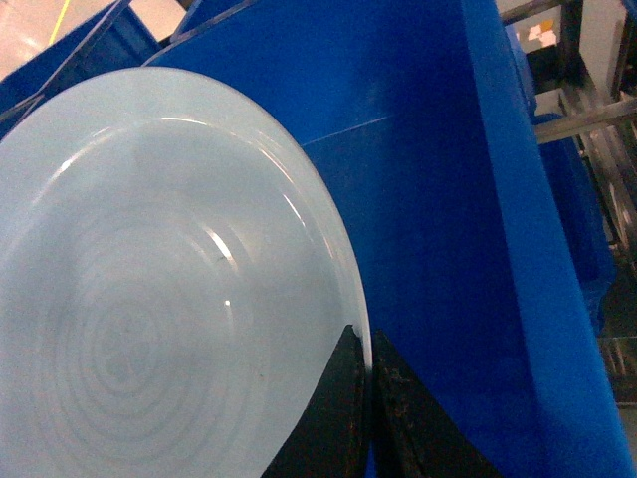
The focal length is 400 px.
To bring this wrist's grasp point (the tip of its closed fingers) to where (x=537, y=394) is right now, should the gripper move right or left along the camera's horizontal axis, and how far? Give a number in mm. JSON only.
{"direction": "right", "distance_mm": 43}

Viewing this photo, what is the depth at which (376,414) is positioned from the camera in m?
0.084

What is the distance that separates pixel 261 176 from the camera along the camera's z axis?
12.0 cm

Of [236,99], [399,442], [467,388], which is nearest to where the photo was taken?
[399,442]

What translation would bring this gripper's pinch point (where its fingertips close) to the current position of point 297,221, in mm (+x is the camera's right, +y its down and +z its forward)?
(-17, -30, 13)

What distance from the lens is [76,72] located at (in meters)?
0.667

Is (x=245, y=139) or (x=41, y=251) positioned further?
(x=41, y=251)

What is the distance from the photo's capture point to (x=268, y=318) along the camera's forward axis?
0.118 m

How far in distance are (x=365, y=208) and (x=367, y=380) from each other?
302 mm

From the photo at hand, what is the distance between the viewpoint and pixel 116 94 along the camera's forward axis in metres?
0.131

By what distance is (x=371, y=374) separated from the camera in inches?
3.35

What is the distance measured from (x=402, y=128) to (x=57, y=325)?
35.0cm

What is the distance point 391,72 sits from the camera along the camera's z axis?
0.385 meters

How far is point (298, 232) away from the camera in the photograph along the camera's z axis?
0.375 ft

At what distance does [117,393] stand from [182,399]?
1.08 inches

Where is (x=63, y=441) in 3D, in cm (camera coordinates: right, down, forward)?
(-8.9, 6.6, 13.5)

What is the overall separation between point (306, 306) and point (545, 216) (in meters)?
0.076

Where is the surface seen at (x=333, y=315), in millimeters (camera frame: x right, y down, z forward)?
(3, 18, 106)

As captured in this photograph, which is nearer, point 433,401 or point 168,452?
point 433,401

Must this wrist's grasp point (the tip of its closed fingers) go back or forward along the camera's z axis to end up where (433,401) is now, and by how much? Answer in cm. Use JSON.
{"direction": "back", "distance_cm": 2.7}

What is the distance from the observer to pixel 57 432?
137 millimetres

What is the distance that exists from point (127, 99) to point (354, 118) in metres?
0.332

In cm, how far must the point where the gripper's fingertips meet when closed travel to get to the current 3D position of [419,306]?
21.3

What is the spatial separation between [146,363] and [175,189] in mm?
59

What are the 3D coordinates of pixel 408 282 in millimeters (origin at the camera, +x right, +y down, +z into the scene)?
(67, 28, 317)

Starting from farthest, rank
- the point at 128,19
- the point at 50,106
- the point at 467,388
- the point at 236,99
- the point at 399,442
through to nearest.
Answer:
1. the point at 128,19
2. the point at 467,388
3. the point at 50,106
4. the point at 236,99
5. the point at 399,442
